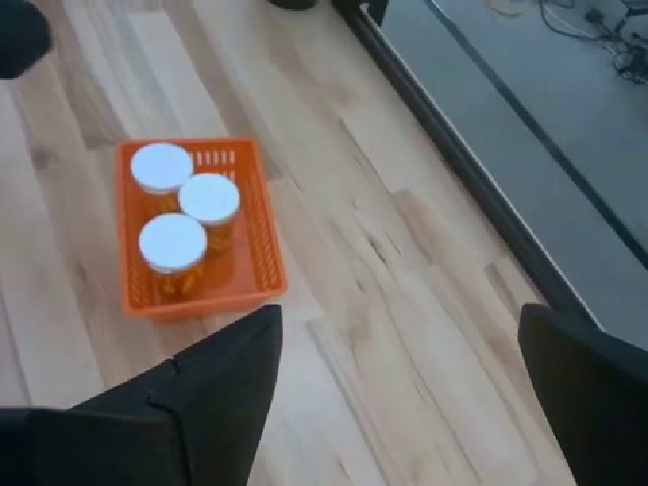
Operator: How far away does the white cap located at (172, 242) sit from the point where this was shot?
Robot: Roughly 12.2 inches.
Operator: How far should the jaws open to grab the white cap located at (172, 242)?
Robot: It measures about 1.7 inches.
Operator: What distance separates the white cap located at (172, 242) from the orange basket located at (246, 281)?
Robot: ~3.4 inches
